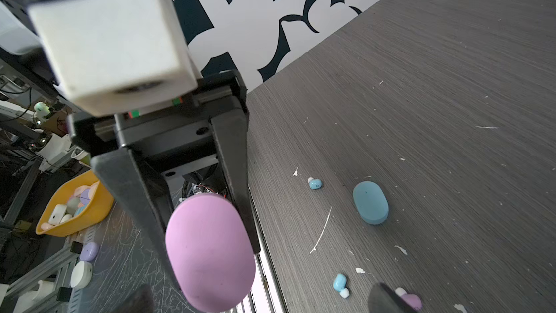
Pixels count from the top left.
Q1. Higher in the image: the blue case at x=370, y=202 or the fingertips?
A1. the blue case at x=370, y=202

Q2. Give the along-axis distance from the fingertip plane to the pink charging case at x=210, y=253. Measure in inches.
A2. 0.7 in

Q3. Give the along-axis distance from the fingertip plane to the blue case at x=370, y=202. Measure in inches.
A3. 8.0 in

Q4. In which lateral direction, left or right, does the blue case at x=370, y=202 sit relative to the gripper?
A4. right

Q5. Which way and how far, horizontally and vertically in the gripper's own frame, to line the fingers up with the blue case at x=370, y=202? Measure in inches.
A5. right: 5.8 in and down: 3.8 in

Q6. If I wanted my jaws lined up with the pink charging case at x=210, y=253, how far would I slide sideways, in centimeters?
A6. left: 2.8 cm

